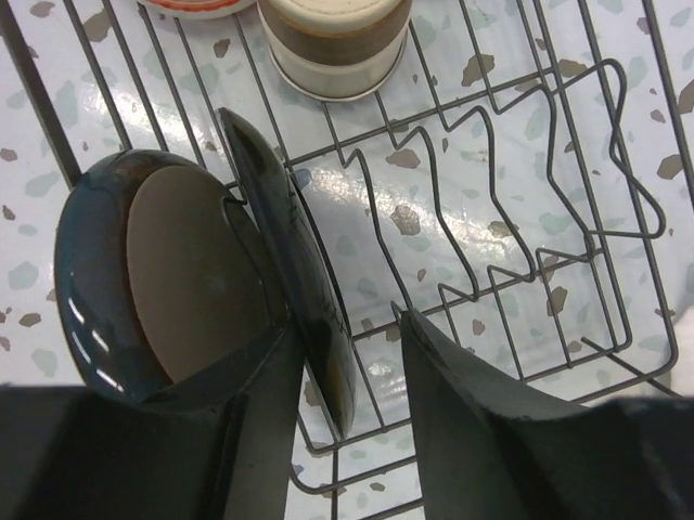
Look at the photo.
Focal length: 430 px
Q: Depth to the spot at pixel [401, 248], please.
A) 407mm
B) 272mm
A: B)
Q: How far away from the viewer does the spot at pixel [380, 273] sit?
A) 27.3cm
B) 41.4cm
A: A)
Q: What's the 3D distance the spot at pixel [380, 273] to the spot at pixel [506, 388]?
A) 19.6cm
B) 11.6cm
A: A)
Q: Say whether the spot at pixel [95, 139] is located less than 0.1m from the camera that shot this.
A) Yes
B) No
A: B)
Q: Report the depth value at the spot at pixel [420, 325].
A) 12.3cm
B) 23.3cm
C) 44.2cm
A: A)
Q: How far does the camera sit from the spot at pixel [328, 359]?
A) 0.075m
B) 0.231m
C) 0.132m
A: C)
